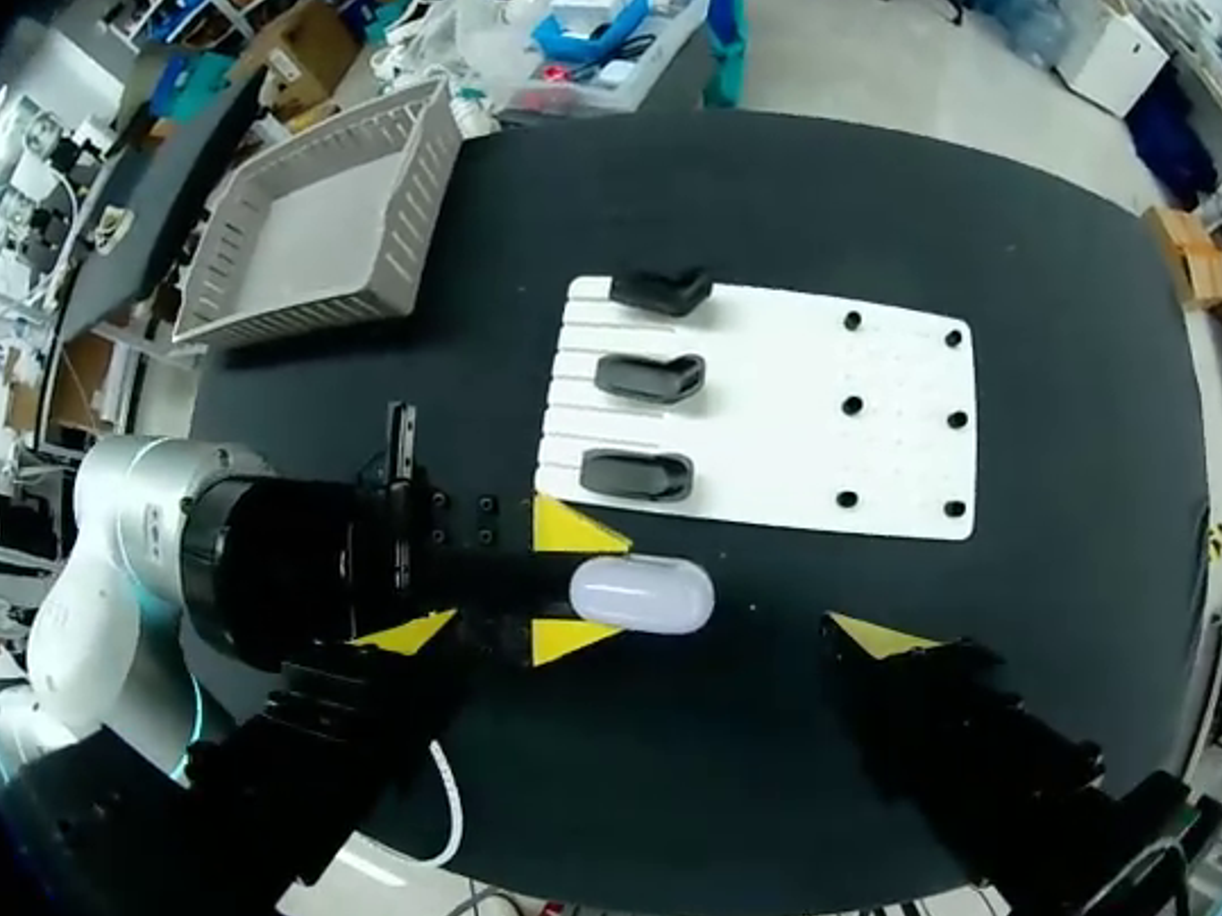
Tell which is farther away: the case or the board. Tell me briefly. Farther: the board
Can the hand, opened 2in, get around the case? Yes
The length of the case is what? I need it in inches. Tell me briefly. Looks like 1.9in.
